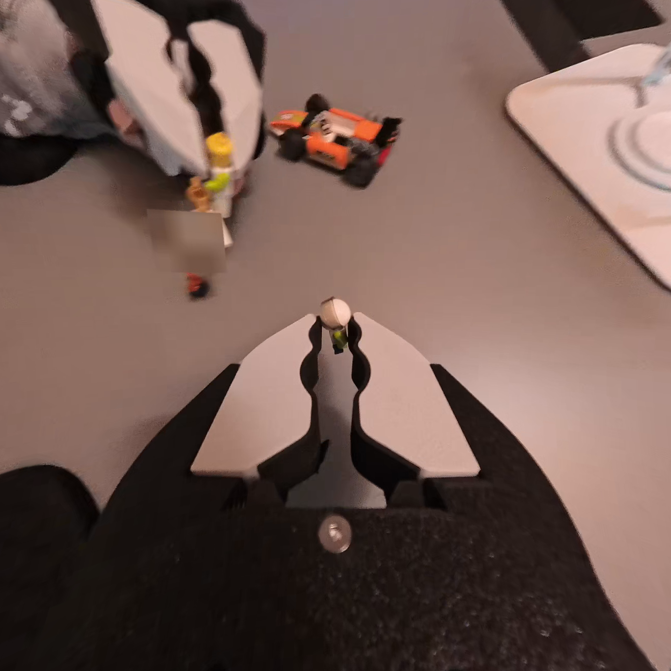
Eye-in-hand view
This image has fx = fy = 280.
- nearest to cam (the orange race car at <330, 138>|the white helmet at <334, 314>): The white helmet
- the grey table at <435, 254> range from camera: 209 mm
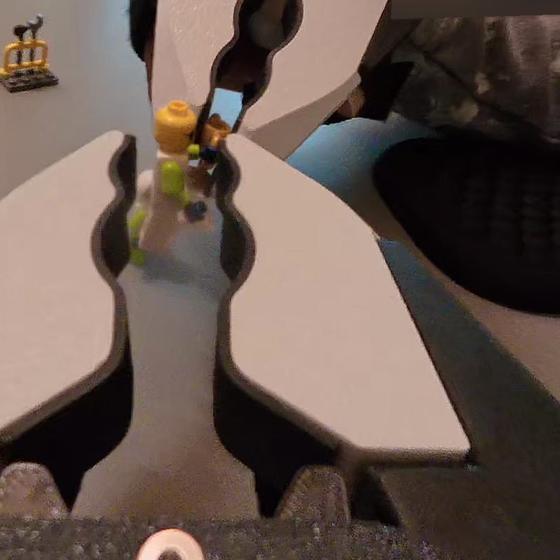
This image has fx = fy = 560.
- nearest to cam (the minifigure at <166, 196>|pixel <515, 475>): Pixel <515, 475>
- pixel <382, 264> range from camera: 95 mm
